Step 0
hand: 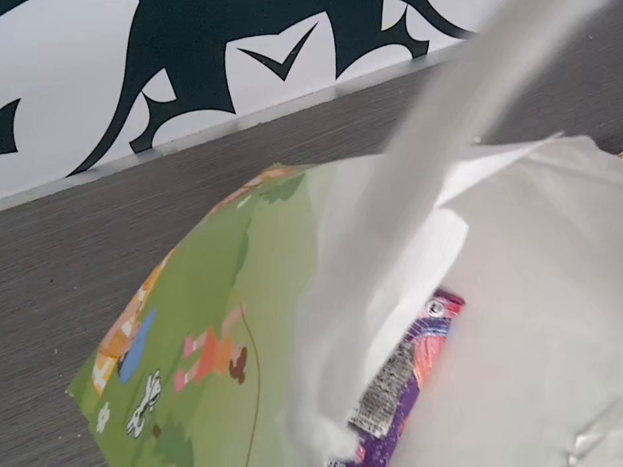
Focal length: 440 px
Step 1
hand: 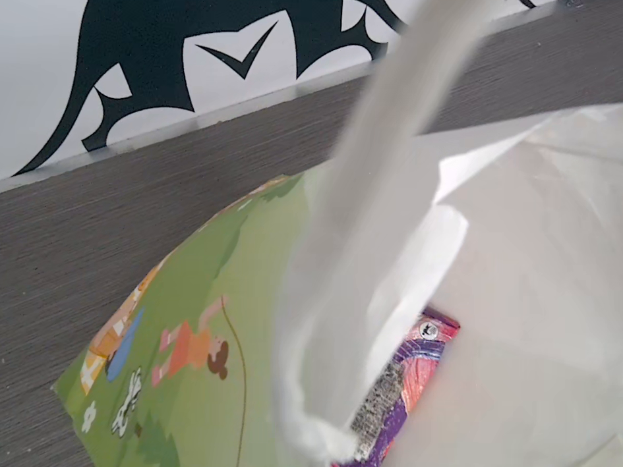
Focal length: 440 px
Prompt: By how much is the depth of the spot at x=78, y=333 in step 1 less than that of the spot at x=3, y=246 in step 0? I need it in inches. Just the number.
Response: 2.4

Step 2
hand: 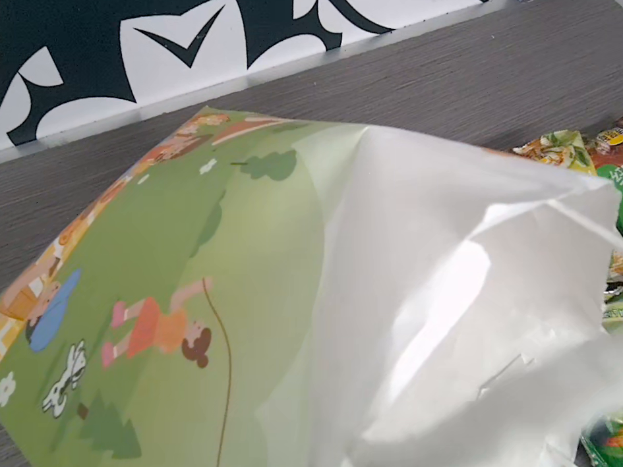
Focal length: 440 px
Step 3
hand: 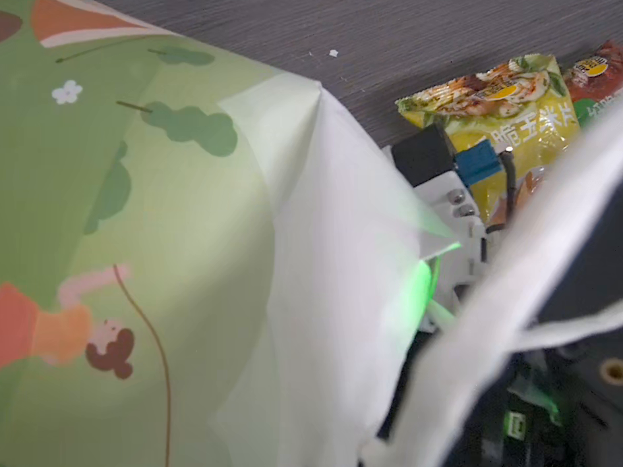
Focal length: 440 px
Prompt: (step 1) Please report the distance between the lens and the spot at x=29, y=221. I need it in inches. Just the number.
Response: 16.1

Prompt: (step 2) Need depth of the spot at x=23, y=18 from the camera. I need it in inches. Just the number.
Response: 13.8

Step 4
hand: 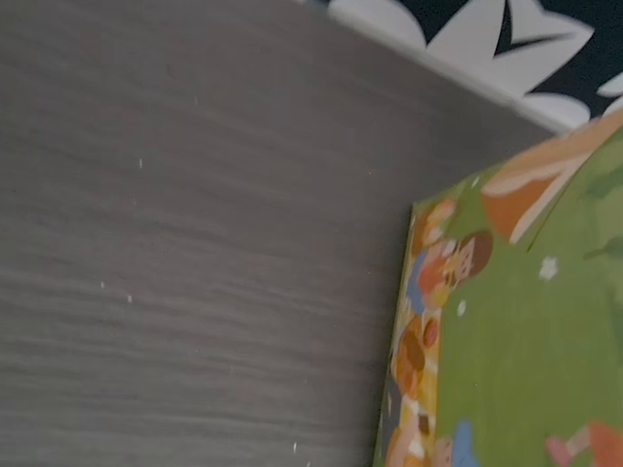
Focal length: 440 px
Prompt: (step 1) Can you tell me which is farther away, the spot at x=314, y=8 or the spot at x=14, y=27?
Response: spot at x=314, y=8

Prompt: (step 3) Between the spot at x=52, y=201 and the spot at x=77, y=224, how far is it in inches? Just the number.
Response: 0.5

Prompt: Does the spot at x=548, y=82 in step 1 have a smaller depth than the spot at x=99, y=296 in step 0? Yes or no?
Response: No.

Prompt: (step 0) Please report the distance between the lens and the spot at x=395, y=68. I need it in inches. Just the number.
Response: 20.9

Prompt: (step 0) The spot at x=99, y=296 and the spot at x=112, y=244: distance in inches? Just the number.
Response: 2.0

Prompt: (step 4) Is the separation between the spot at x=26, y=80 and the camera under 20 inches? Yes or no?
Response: Yes.

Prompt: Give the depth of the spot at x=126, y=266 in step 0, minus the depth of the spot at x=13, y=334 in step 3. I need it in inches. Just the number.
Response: 11.1

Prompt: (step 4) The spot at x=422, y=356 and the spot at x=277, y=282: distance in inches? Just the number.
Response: 3.7

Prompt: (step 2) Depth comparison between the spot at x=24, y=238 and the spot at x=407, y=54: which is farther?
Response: spot at x=407, y=54

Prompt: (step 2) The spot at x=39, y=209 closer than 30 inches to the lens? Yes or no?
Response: Yes.

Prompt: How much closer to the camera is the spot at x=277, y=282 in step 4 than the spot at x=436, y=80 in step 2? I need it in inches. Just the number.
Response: 8.7

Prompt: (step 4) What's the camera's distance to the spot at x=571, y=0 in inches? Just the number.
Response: 14.5

